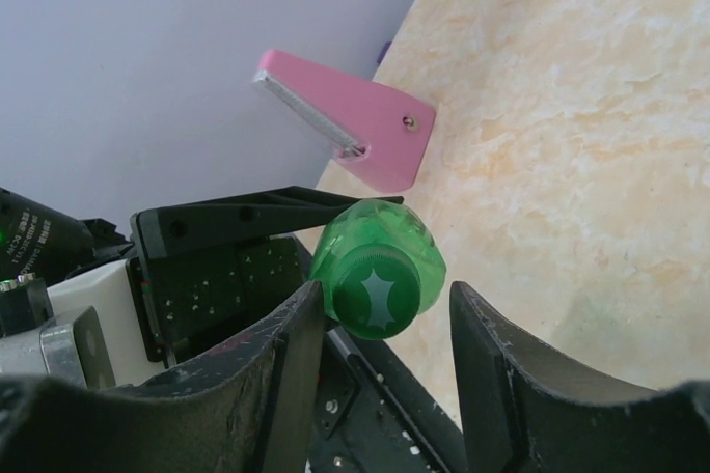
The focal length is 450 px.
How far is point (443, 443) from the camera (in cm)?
36.4
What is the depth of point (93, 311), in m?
0.178
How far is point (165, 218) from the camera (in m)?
0.190
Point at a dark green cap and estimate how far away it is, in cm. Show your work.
Location: (373, 281)
Edges: (372, 244), (379, 338)
Size in pixels = sqrt((379 - 372)^2 + (338 - 244)^2) = 94 px
Physical size: about 3.1 cm
Distance = focal length * physical size / size in pixels = 450 * 3.1 / 94 = 14.8 cm
